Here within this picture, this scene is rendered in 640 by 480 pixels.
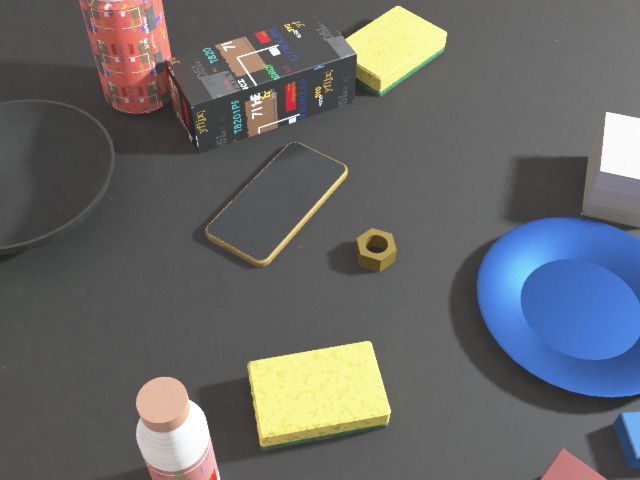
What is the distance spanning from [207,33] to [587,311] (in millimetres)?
522

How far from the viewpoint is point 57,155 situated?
29.56 inches

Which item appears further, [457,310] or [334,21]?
[334,21]

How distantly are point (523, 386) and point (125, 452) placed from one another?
0.311m

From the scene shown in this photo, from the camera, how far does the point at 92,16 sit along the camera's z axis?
2.328 ft

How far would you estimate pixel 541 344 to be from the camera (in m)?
0.627

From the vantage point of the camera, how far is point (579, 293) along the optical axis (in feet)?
2.173

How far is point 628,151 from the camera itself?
0.692m

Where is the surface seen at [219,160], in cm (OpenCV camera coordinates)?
(-9.9, -7.9, 76.2)

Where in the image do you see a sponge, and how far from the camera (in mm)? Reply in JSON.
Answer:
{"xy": [317, 395], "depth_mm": 576}

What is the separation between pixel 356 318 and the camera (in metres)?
0.649

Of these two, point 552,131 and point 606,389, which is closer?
point 606,389

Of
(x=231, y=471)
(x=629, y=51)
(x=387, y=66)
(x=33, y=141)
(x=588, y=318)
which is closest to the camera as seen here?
(x=231, y=471)

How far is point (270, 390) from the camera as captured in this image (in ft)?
1.897

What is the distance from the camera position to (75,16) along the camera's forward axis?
90.6cm

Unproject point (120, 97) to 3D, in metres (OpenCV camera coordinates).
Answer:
(-0.202, -0.144, 0.780)

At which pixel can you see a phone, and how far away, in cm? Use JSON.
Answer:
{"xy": [276, 204], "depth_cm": 71.6}

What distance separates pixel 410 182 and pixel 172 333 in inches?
10.68

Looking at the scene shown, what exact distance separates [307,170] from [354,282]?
133mm
